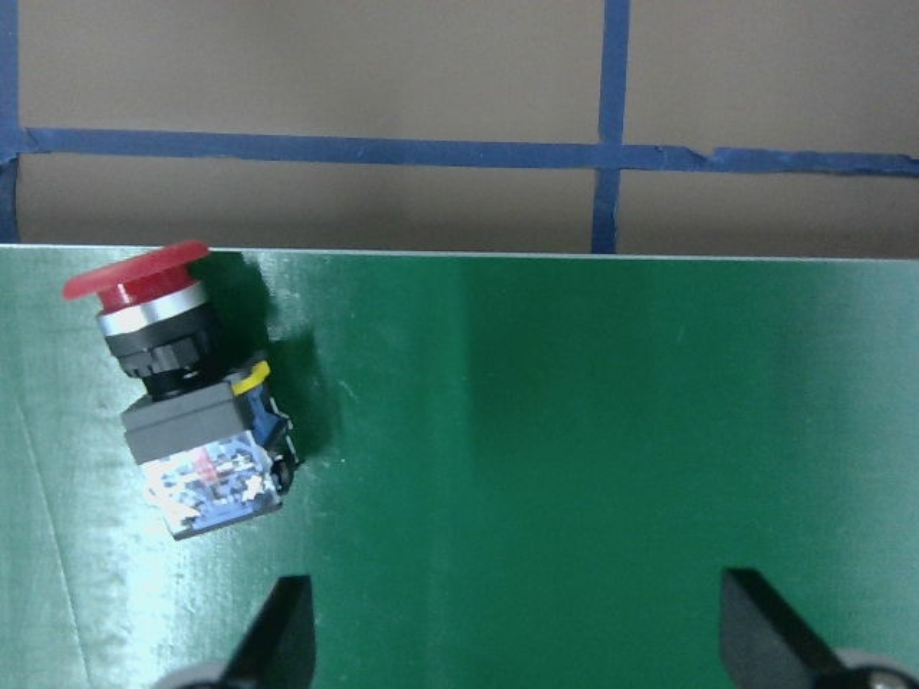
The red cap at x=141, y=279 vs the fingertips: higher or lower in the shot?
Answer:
The red cap at x=141, y=279 is higher in the shot.
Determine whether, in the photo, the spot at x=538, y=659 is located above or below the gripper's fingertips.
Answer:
In the photo, the spot at x=538, y=659 is below the gripper's fingertips.
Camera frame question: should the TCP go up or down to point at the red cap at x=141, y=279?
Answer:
In the gripper's camera frame, the direction toward the red cap at x=141, y=279 is up.
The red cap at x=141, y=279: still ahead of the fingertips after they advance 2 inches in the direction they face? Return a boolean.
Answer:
False
